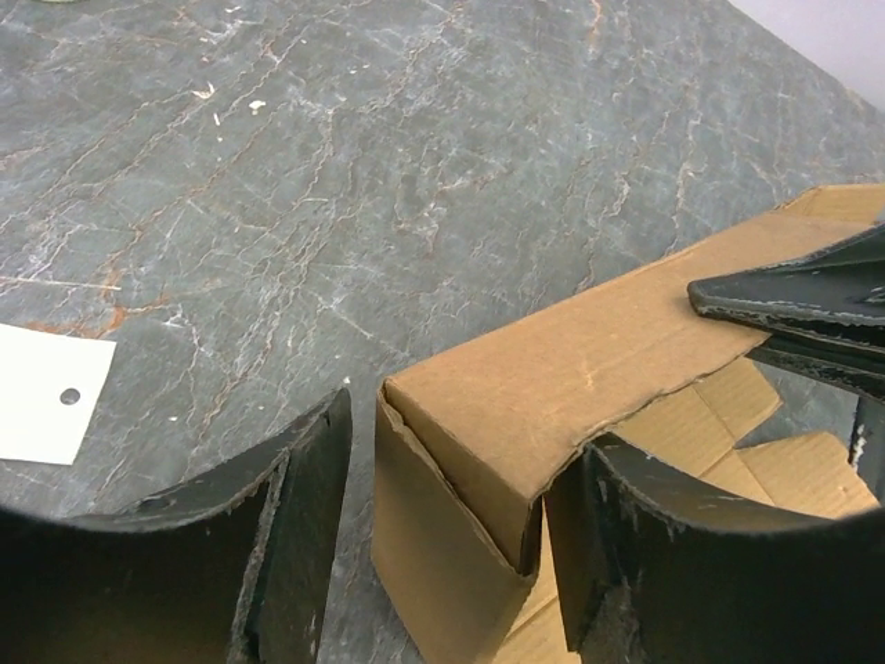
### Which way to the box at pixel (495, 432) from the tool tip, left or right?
Right, that's it.

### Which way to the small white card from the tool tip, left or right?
Left, that's it.

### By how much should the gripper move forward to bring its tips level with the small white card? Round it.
Close to 3 cm.

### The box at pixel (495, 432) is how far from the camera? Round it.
Roughly 11 cm from the viewpoint.

